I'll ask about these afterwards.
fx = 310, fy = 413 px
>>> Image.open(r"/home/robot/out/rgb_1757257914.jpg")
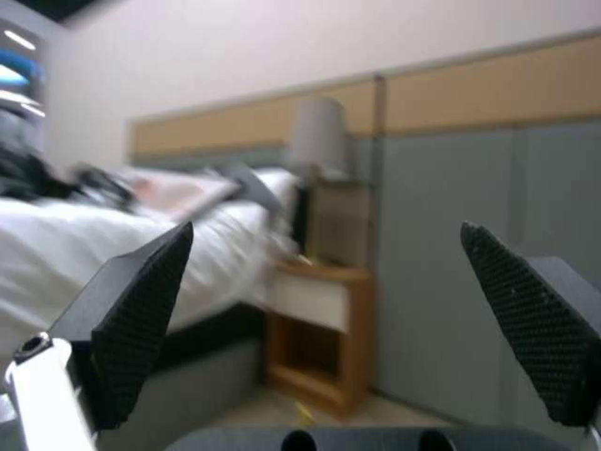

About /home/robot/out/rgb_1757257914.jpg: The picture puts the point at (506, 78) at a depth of 111cm.
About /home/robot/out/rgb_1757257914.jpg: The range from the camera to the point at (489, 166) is 113cm.
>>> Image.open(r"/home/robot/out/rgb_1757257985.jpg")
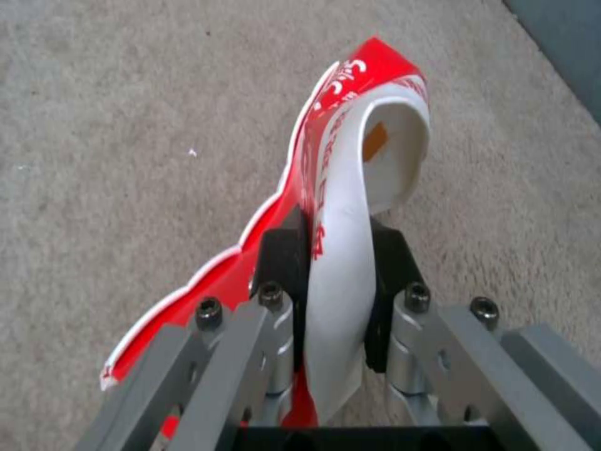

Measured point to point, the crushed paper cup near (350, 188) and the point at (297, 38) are 17cm apart.
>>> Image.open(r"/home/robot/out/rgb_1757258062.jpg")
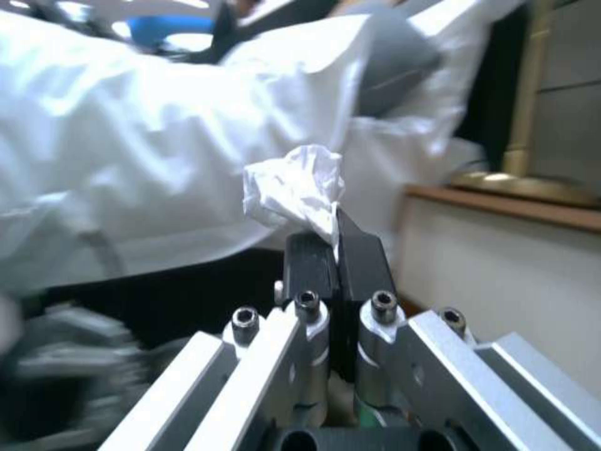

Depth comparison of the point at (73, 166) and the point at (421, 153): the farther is the point at (421, 153).
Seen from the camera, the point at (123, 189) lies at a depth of 37cm.
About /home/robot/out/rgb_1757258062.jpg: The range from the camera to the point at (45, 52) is 34cm.
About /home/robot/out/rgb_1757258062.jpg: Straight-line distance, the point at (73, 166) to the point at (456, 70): 70cm.
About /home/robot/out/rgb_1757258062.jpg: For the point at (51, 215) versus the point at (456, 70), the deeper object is the point at (456, 70).
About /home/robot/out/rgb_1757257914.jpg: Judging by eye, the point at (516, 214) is 108cm from the camera.
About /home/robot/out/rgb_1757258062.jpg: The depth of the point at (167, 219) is 39cm.
